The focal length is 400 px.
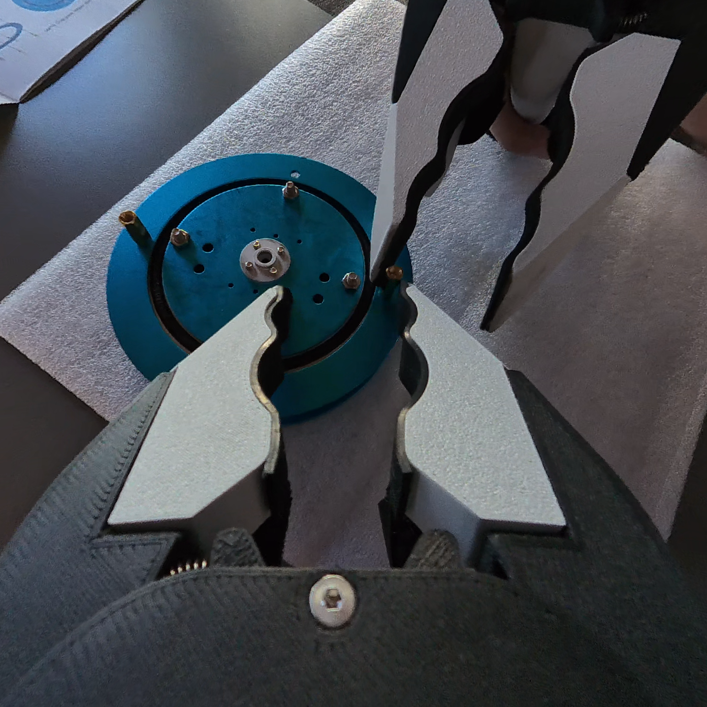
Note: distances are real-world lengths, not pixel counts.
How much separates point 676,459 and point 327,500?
0.145 meters

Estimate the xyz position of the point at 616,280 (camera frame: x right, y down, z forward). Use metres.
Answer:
(0.130, -0.037, 0.197)

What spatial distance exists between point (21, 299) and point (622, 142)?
0.786 feet

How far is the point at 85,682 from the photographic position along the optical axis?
46 millimetres

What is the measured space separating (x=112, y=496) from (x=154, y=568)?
0.054 ft

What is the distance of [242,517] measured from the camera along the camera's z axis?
2.84 inches

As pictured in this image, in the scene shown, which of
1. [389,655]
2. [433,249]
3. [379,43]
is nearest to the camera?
[389,655]

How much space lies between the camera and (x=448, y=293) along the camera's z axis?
0.616 feet

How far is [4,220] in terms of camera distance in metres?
0.184

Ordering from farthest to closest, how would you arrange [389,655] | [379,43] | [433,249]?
[379,43] > [433,249] > [389,655]

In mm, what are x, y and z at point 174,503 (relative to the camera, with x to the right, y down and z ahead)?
(-30, 24, 67)

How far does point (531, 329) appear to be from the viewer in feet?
0.608

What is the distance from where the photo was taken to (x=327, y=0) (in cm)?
131.8

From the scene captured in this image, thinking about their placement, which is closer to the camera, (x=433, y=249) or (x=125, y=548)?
(x=125, y=548)

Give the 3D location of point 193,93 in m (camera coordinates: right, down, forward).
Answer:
(-0.095, -0.154, 0.220)

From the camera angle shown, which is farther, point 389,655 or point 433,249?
point 433,249

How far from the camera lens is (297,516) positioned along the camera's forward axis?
0.154 meters

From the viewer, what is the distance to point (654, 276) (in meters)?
0.200

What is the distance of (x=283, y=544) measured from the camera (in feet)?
0.491

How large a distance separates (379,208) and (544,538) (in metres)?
0.119

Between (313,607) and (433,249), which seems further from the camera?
(433,249)

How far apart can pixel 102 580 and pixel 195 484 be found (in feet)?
0.057
